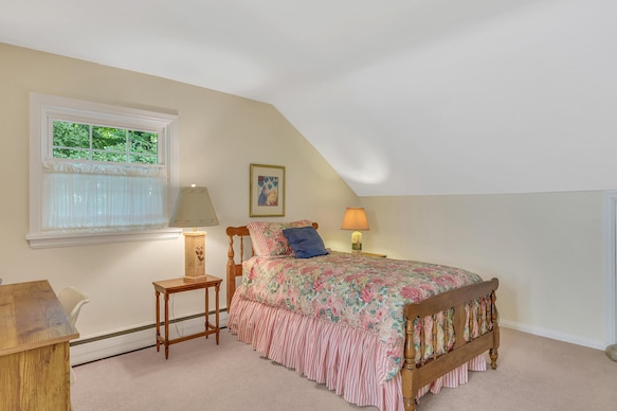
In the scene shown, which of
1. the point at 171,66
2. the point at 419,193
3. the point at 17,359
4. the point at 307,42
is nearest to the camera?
the point at 17,359

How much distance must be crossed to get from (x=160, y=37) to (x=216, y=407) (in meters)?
2.54

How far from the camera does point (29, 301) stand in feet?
5.69

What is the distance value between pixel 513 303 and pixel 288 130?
318 cm

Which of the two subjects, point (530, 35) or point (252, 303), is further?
point (252, 303)

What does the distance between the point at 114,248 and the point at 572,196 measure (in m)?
4.19

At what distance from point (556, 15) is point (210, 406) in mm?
3180

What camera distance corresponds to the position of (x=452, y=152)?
368cm

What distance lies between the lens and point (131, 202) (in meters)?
3.31

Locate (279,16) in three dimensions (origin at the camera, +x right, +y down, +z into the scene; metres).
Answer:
(-0.18, -1.18, 2.29)

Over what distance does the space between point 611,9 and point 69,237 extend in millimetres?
3962

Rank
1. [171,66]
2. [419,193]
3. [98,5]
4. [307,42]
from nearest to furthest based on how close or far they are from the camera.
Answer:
[98,5]
[307,42]
[171,66]
[419,193]

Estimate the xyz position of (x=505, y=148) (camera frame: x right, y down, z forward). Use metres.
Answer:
(1.81, -0.52, 3.31)

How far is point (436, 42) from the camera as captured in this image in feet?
8.46

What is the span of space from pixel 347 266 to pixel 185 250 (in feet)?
4.97

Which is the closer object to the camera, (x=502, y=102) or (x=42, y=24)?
(x=42, y=24)

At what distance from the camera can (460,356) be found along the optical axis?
8.16 feet

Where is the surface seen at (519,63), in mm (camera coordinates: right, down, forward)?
(1481, -1000, 2537)

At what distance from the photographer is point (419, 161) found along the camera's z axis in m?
4.04

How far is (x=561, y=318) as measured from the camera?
3414mm

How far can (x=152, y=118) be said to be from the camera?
11.2 feet

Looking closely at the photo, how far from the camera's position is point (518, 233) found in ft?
12.2

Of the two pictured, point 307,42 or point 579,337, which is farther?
point 579,337
